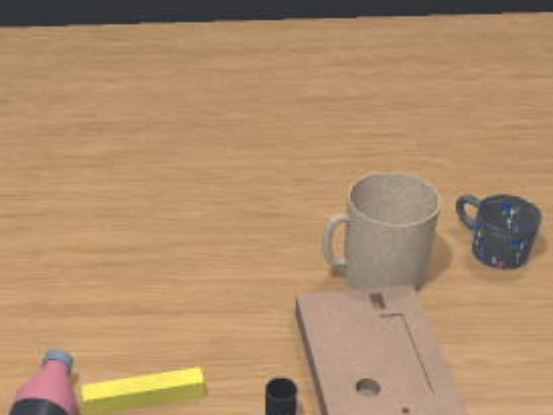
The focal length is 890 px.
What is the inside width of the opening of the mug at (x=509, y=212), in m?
0.07
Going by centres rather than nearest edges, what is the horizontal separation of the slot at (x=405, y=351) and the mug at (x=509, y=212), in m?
0.24
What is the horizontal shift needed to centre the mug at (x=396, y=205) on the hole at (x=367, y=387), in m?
0.21
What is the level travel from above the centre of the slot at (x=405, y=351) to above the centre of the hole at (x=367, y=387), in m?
0.06
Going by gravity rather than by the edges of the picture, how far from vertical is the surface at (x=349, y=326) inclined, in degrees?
90
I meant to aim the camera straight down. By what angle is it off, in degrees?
53
